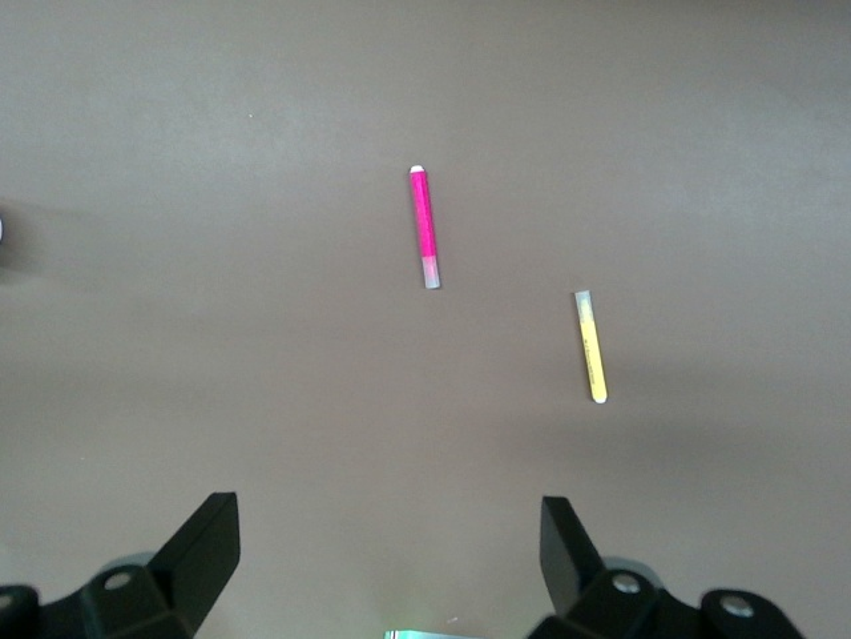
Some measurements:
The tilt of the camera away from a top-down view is 10 degrees.
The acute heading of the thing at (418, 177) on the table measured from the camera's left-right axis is 83 degrees.
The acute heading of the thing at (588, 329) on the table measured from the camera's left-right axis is 77 degrees.
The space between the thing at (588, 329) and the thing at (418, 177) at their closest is 15.3 centimetres.
